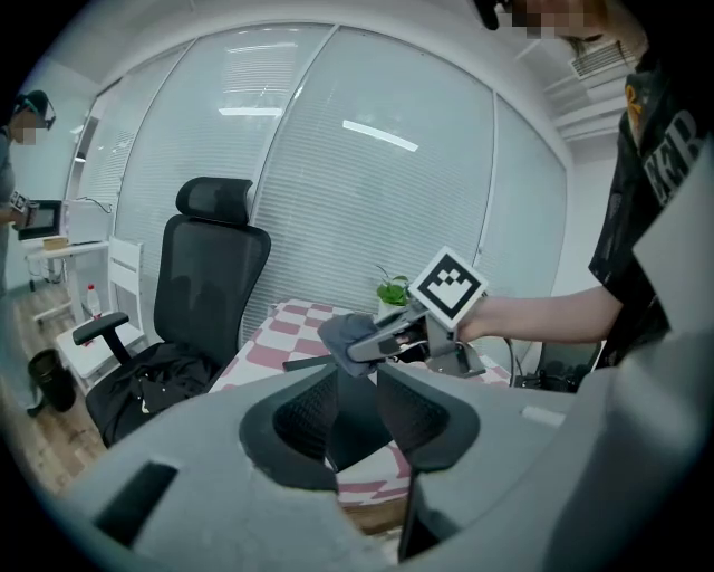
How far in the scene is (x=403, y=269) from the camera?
758 mm

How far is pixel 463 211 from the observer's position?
72.8 centimetres

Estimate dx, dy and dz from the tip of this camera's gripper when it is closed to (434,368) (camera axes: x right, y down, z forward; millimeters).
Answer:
(85, 47, 68)

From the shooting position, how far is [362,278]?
744 millimetres

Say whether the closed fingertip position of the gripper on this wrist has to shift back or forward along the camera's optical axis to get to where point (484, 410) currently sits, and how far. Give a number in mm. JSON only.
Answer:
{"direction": "back", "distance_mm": 65}

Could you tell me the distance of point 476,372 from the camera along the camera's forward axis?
0.175m

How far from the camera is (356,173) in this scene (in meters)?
0.647

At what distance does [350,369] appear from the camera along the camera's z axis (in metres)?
0.222

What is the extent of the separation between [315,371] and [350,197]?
0.710m

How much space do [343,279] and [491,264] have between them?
82.4cm

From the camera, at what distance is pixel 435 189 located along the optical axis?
0.693m

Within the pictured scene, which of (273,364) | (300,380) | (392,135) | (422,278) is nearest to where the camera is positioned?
(300,380)

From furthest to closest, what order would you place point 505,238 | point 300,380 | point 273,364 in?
1. point 505,238
2. point 273,364
3. point 300,380

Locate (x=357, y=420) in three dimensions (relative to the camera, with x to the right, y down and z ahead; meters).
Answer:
(0.001, 0.212, 0.219)

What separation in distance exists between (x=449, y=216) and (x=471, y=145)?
46.2 centimetres

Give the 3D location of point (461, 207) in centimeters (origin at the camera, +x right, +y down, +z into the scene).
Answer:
(52.3, -38.4, 72.2)

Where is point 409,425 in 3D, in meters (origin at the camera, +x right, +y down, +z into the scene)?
(0.028, 0.075, 0.072)

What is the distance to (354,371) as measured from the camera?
221 mm

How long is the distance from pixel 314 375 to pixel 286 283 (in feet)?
2.243

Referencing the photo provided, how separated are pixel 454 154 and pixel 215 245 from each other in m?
1.149

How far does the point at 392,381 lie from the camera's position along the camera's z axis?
0.303 feet

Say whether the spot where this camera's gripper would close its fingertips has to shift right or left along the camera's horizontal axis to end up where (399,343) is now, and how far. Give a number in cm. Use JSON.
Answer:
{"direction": "right", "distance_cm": 4.4}

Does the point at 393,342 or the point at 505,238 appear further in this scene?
the point at 505,238

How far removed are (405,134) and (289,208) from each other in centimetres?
64.1

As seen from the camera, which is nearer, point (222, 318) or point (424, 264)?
point (222, 318)

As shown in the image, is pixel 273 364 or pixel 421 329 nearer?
pixel 421 329

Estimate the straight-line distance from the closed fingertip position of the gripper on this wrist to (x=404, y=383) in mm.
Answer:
35
